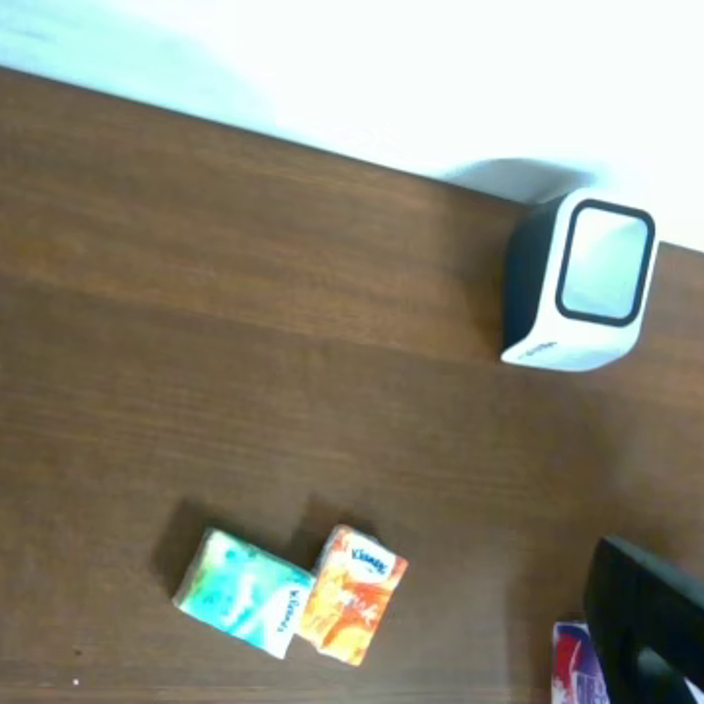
the orange tissue pack depth (meters):
0.416
the orange tissue pack physical width (meters):
0.047
the orange tissue pack length (meters):
0.077
